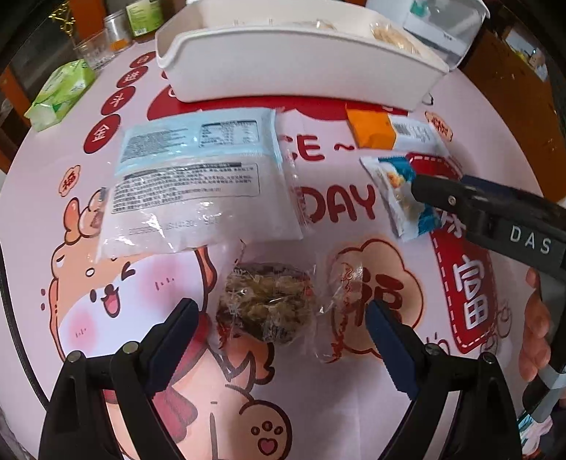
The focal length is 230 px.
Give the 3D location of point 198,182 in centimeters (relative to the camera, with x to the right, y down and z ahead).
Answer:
(-5.2, -3.0, 13.2)

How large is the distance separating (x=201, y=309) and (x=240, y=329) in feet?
0.13

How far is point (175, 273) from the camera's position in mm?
139

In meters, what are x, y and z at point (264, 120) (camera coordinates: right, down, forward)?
(-0.015, -0.090, 0.169)

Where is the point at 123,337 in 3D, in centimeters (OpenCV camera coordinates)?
(-11.3, 7.5, 11.7)

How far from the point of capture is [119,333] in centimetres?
11.7

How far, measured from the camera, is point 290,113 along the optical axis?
0.662 feet

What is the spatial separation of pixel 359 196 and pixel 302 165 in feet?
0.17

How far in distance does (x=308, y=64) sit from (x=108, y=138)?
22.4cm

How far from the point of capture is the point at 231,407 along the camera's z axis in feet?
0.36

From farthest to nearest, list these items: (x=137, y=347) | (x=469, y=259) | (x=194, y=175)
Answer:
(x=469, y=259) → (x=194, y=175) → (x=137, y=347)

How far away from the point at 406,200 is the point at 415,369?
0.421 ft

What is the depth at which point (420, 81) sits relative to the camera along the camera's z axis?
0.581ft

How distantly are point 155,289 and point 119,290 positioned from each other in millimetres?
33

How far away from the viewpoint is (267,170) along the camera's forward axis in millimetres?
144

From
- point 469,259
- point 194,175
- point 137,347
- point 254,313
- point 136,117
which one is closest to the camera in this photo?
point 137,347

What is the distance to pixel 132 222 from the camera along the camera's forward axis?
0.12 m

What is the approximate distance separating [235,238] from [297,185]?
6.7 centimetres

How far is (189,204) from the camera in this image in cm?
12.8

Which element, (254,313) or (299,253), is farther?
(299,253)

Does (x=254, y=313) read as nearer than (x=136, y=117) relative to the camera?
Yes

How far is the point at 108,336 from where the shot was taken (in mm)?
115
